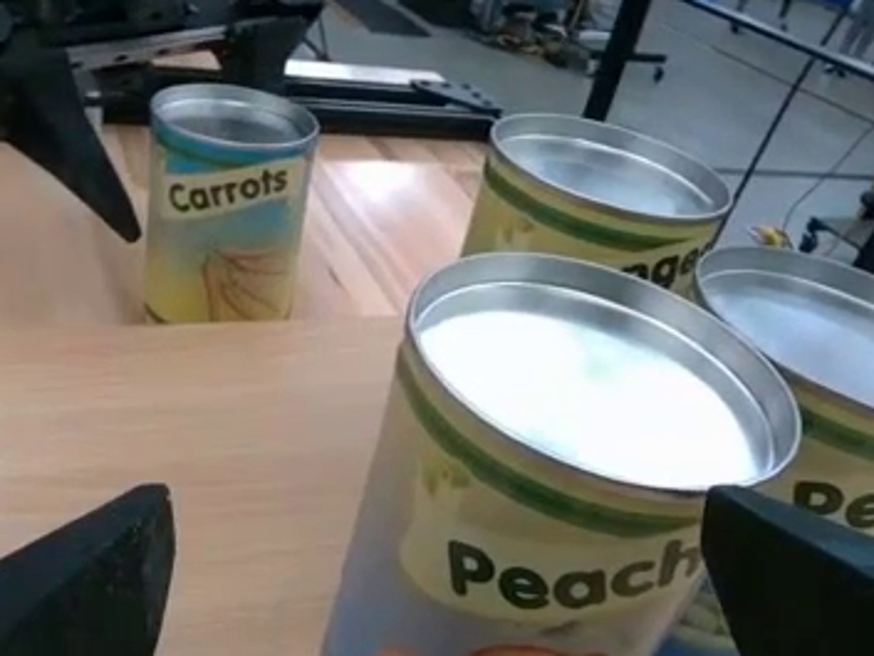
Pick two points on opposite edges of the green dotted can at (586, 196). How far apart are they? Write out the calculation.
True size ~ 6.2 cm
Endpoints: (484, 178), (722, 222)
Size in the image = sqrt((722 - 484)**2 + (222 - 178)**2) = 242 px
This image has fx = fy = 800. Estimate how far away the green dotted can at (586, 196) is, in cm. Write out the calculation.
Depth = focal length * true size / size in the image = 800 * 6.2 / 242 = 20.5 cm
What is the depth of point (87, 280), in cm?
38.6
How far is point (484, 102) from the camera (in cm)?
67.8
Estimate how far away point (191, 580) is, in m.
0.207
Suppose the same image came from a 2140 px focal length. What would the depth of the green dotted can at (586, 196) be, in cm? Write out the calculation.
Depth = focal length * true size / size in the image = 2140 * 6.2 / 242 = 54.8 cm
